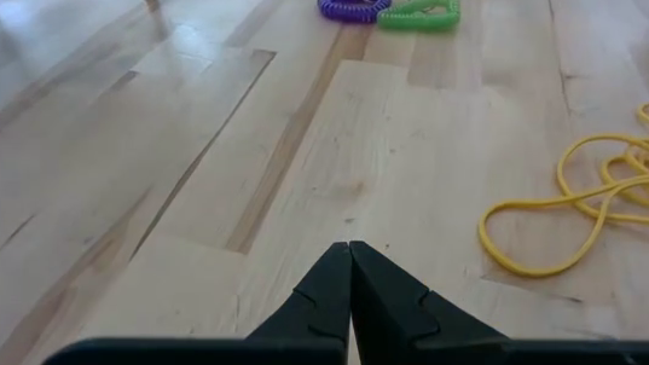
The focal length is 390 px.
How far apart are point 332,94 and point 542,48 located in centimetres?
14.7

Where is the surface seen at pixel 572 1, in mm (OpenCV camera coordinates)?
(195, -142, 312)

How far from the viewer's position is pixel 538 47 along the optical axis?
0.261 meters

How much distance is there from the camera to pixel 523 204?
0.543 ft

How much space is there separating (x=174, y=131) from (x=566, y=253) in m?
0.189

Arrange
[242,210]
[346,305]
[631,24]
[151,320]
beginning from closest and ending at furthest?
[346,305], [151,320], [242,210], [631,24]

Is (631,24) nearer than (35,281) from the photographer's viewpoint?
No

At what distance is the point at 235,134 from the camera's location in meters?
0.204

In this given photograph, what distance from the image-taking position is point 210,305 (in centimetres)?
13.7

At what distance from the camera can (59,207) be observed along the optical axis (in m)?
0.171

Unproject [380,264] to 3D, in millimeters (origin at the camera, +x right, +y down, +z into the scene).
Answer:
(13, 19, 90)

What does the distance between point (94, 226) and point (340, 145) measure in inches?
4.60

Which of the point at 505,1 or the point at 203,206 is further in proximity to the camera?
the point at 505,1

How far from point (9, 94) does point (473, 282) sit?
28.1cm

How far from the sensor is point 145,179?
0.599ft

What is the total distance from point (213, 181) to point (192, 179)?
0.034 ft

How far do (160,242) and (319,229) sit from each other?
0.214 ft

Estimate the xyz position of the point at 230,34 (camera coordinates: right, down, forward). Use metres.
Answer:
(-0.069, -0.108, 0.285)

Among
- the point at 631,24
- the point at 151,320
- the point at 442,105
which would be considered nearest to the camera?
the point at 151,320

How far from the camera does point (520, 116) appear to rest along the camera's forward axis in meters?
0.210

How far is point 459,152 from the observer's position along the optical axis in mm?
191

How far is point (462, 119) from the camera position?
21.0 centimetres

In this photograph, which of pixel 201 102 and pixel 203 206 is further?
pixel 201 102
